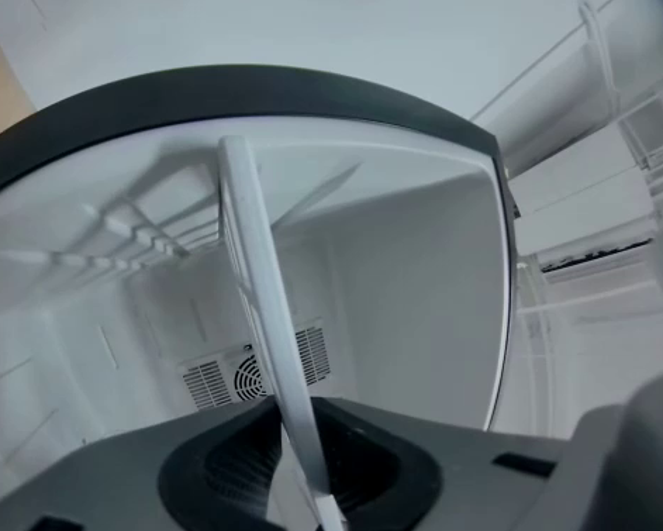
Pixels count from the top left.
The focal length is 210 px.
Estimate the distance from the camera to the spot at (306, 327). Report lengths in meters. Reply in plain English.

The camera is 0.29m from the spot at (306, 327).

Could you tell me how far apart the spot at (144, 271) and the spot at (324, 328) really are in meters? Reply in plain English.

0.25m

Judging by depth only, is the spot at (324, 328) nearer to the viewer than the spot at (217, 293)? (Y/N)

N

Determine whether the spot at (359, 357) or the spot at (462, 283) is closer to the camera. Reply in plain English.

That's the spot at (462, 283).

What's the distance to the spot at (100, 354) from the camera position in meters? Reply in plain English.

Close to 0.15m.

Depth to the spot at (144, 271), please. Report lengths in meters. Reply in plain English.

The depth is 0.18m.

